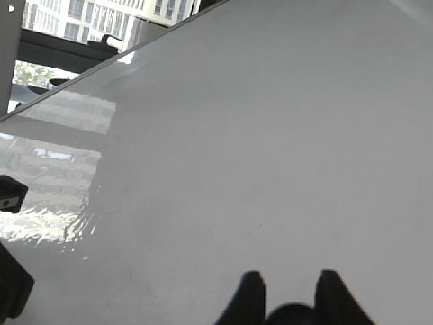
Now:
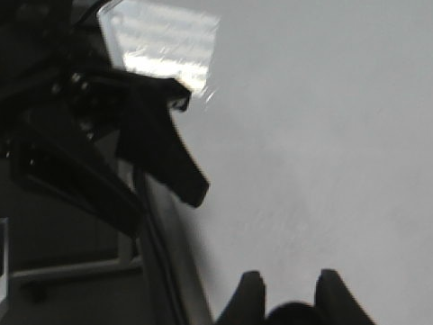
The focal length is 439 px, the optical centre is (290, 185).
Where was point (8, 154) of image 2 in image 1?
moved
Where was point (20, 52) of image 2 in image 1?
moved
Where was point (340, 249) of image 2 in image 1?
out of view
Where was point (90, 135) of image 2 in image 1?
out of view
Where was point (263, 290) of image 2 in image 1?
on the gripper
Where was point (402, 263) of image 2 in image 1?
out of view
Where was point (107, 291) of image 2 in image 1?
out of view
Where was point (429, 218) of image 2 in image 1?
out of view
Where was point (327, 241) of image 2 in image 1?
out of view
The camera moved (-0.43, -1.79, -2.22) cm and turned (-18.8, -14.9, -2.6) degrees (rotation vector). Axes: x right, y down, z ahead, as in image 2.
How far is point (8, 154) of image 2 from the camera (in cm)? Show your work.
Match in image 1: it moved, so can't triangulate
Estimated depth ≈ 21.7 cm
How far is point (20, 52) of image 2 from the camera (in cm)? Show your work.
Match in image 1: it moved, so can't triangulate
Estimated depth ≈ 22.2 cm
